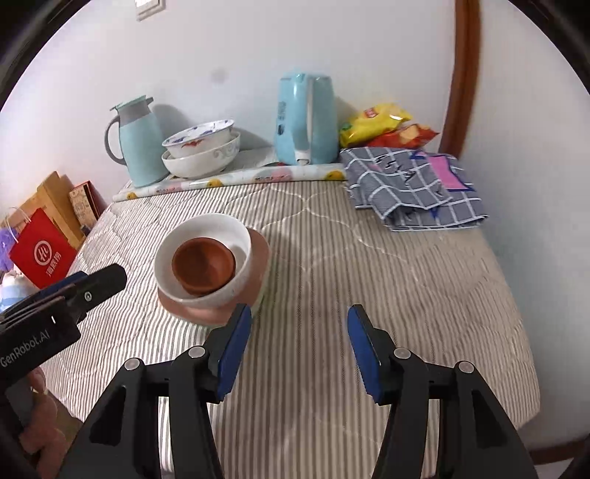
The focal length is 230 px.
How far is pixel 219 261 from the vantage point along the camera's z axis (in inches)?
9.91

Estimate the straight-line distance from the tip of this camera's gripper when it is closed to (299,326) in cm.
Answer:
13.5

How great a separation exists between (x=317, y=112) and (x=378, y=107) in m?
0.182

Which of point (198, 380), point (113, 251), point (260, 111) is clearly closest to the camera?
point (198, 380)

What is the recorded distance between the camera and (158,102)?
1.431 ft

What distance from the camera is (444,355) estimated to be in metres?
0.213

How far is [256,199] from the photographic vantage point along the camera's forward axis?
412 millimetres

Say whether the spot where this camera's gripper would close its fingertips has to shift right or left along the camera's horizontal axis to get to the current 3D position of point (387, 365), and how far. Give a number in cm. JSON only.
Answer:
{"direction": "right", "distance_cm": 3.1}

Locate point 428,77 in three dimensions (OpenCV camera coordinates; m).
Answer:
(0.343, -0.465, 0.398)

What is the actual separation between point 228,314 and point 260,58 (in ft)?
1.818

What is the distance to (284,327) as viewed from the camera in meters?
0.253

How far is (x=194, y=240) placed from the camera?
248 mm

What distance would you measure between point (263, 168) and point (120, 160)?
0.400 meters

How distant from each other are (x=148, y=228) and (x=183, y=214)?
8.1 cm

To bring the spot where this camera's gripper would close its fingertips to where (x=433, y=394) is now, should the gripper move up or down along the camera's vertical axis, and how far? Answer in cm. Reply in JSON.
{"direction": "down", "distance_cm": 1.7}

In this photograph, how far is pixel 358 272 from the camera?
0.298 m

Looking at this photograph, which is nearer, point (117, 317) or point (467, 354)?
point (467, 354)

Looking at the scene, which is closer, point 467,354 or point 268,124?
point 467,354

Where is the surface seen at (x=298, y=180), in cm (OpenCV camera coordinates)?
(-0.3, -14.0, 43.6)

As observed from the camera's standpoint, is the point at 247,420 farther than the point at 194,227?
No

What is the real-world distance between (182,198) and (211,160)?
0.104 meters

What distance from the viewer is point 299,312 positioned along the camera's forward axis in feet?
0.870

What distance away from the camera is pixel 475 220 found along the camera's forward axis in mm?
331

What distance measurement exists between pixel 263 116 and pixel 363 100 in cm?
26.4

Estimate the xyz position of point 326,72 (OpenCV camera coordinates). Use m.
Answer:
(0.065, -0.436, 0.424)

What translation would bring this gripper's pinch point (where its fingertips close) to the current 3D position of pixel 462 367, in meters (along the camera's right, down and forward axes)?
(0.060, 0.008, -0.068)

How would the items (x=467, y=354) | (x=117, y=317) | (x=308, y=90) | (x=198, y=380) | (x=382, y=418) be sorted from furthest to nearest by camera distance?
1. (x=308, y=90)
2. (x=117, y=317)
3. (x=467, y=354)
4. (x=382, y=418)
5. (x=198, y=380)
